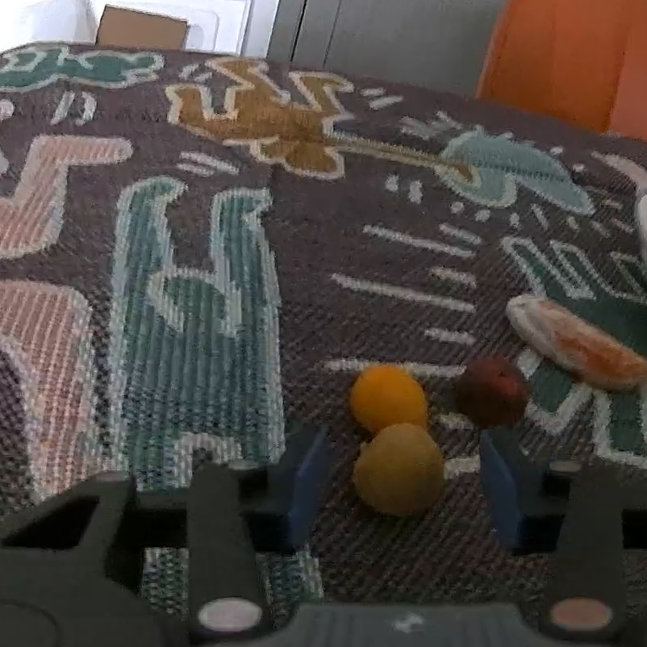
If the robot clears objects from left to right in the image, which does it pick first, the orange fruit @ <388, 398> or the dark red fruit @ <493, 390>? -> the orange fruit
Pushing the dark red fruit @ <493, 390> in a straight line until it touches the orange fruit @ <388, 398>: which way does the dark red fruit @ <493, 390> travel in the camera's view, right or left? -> left
